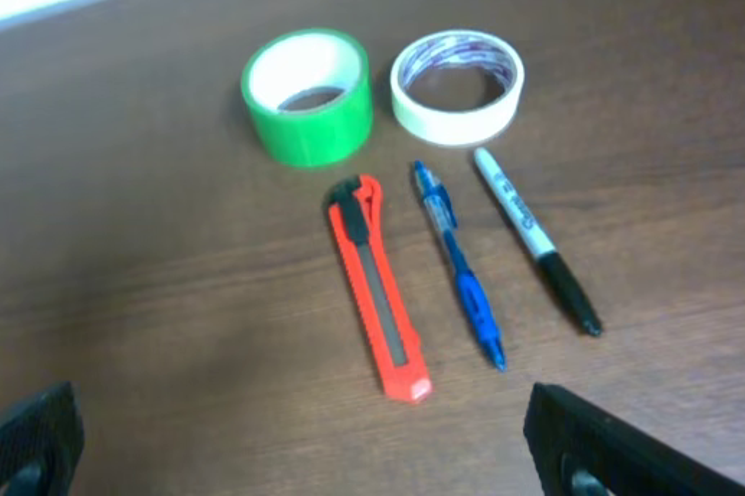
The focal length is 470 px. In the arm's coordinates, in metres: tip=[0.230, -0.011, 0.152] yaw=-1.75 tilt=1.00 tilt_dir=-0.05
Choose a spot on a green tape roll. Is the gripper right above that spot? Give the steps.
Green tape roll: at (309, 64)
Where the gripper would land: (370, 479)
Gap right in the picture ≈ -0.028 m
Gap up in the picture ≈ 0.282 m
Picture right, in the arm's axes = (cos(yaw), sin(yaw)) = (cos(-1.75), sin(-1.75)) = (-0.178, -0.984)
Picture up, in the arm's axes = (-sin(yaw), cos(yaw)) = (0.984, -0.178)
Move = gap right × picture right + gap up × picture up = -0.028 × (-0.178, -0.984) + 0.282 × (0.984, -0.178) = (0.282, -0.023) m
Target = tip + move = (0.230, -0.011) + (0.282, -0.023) = (0.512, -0.034) m
Length of the move = √(0.282² + (-0.023)²) = 0.283 m
Lined up (within 0.02 m)? 0.283 ≥ 0.02, so no
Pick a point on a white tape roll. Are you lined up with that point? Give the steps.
White tape roll: at (460, 48)
Where the gripper would land: (370, 479)
Gap right in the picture ≈ 0.088 m
Gap up in the picture ≈ 0.290 m
Picture right, in the arm's axes = (cos(yaw), sin(yaw)) = (cos(-1.75), sin(-1.75)) = (-0.178, -0.984)
Picture up, in the arm's axes = (-sin(yaw), cos(yaw)) = (0.984, -0.178)
Move = gap right × picture right + gap up × picture up = 0.088 × (-0.178, -0.984) + 0.290 × (0.984, -0.178) = (0.270, -0.138) m
Target = tip + move = (0.230, -0.011) + (0.270, -0.138) = (0.500, -0.149) m
Length of the move = √(0.270² + (-0.138)²) = 0.303 m
Lined up (within 0.02 m)? 0.303 ≥ 0.02, so no
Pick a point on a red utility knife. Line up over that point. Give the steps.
Red utility knife: at (355, 209)
Where the gripper would land: (370, 479)
Gap right in the picture ≈ 0.001 m
Gap up in the picture ≈ 0.154 m
Picture right, in the arm's axes = (cos(yaw), sin(yaw)) = (cos(-1.75), sin(-1.75)) = (-0.178, -0.984)
Picture up, in the arm's axes = (-sin(yaw), cos(yaw)) = (0.984, -0.178)
Move = gap right × picture right + gap up × picture up = 0.001 × (-0.178, -0.984) + 0.154 × (0.984, -0.178) = (0.151, -0.028) m
Target = tip + move = (0.230, -0.011) + (0.151, -0.028) = (0.381, -0.039) m
Length of the move = √(0.151² + (-0.028)²) = 0.154 m
Lined up to begin with (within 0.02 m)? 0.154 ≥ 0.02, so no
